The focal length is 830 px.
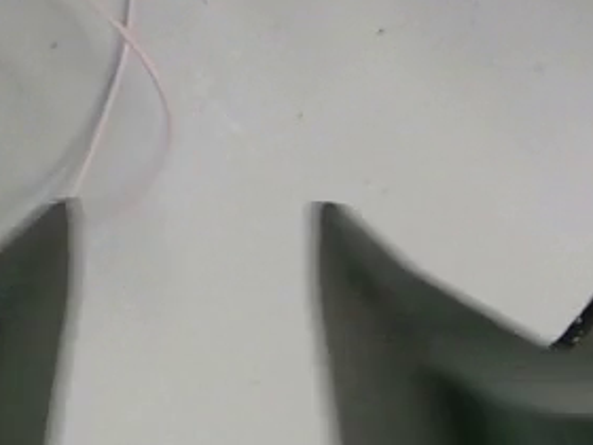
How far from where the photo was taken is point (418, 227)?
29.4 cm

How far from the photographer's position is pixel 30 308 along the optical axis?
0.360 feet

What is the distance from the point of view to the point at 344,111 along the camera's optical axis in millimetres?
274

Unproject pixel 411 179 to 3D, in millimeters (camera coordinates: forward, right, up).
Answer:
(289, 39, 16)

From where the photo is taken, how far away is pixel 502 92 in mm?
299

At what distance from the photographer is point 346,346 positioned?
12.0cm

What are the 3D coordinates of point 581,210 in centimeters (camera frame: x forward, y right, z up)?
(32.3, 10.5, 0.5)

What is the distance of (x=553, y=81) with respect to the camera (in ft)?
1.008

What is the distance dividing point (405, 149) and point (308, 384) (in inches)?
3.37

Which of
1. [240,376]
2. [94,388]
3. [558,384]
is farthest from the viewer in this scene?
[240,376]

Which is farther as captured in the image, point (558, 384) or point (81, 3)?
point (81, 3)

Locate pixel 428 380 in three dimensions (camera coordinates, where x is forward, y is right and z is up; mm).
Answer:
(80, 12, -14)

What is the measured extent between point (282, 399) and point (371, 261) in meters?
0.177

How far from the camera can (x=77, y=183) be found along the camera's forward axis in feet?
0.791

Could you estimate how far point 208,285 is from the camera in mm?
265

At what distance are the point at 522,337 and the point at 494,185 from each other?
218 millimetres

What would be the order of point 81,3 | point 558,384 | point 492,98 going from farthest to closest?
point 492,98 → point 81,3 → point 558,384

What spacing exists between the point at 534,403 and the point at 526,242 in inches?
10.15

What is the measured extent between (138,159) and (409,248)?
10.2 cm

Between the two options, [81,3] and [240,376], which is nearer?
[81,3]

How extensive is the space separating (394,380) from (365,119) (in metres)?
0.192

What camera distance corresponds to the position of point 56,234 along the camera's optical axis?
0.130 metres

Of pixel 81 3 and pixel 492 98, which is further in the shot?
pixel 492 98
